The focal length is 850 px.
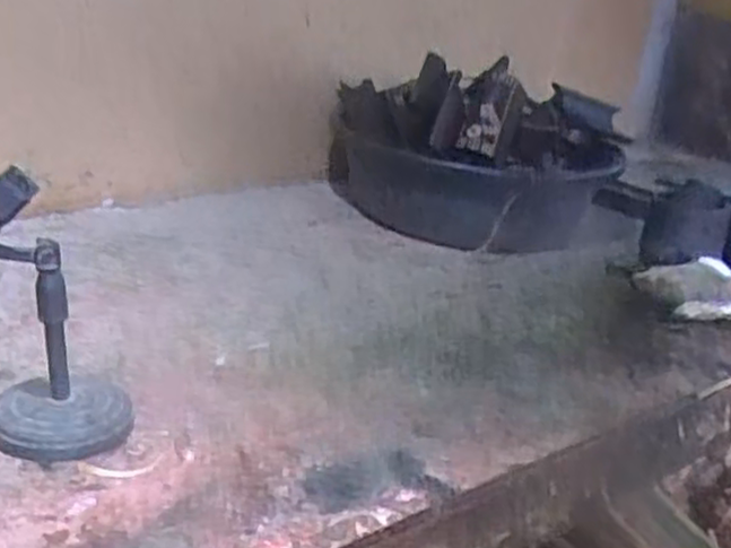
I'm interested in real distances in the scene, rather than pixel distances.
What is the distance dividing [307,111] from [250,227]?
0.241 meters

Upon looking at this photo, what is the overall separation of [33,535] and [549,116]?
1045 mm

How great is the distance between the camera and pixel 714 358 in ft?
3.264

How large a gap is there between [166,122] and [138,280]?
30.3cm

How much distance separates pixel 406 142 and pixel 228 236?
0.277 meters

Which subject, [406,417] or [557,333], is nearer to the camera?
[406,417]

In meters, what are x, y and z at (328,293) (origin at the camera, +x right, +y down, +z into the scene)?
(-0.044, 0.022, 1.003)

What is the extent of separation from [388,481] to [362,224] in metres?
0.663

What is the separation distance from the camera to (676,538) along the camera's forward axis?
1.256 m

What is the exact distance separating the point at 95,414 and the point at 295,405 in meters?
0.178

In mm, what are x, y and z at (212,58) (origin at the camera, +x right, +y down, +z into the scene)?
(-202, -286, 1110)

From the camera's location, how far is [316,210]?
1314mm

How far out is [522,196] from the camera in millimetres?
1220

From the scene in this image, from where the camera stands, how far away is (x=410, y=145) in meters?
1.191

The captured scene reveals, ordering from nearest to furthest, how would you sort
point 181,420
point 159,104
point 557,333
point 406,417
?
point 181,420, point 406,417, point 557,333, point 159,104

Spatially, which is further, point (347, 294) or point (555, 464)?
point (347, 294)

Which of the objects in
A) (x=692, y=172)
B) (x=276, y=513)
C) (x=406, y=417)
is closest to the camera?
(x=276, y=513)

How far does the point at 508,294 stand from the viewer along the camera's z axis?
1098mm

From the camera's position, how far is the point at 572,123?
1381mm

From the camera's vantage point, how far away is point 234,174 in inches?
51.86

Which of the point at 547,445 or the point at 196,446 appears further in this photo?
the point at 547,445

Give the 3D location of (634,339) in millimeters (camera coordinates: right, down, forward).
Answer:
(310, 75, 1011)

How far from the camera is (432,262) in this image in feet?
3.895
